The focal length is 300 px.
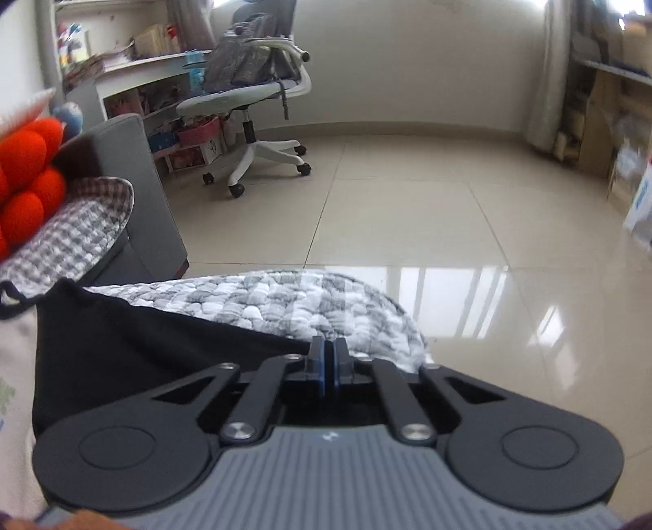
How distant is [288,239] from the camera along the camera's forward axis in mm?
997

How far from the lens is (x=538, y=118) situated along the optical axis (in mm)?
1372

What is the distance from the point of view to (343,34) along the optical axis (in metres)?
1.46

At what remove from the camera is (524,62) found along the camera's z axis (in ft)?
4.22

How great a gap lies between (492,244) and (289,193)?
0.84m

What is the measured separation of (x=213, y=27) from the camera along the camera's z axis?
141.2 centimetres

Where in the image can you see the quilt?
(285, 297)

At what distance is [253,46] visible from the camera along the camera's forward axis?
3.461 feet

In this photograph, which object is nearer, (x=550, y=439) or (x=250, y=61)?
(x=550, y=439)

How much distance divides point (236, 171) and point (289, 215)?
1.412ft

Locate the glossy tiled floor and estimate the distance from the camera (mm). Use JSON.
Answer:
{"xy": [407, 212], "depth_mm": 1071}

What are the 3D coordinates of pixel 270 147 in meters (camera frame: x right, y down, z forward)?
(-0.290, -0.620, 1.426)

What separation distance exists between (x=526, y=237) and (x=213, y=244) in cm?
111.2

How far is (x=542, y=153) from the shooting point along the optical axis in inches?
60.01

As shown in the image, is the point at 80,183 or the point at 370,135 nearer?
the point at 80,183

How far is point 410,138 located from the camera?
1751 millimetres

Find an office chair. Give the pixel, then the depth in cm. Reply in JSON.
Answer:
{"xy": [253, 94], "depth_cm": 107.4}

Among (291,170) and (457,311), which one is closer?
(457,311)

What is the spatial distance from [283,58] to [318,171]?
592 mm

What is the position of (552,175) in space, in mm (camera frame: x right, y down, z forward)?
(1246, -530, 1280)
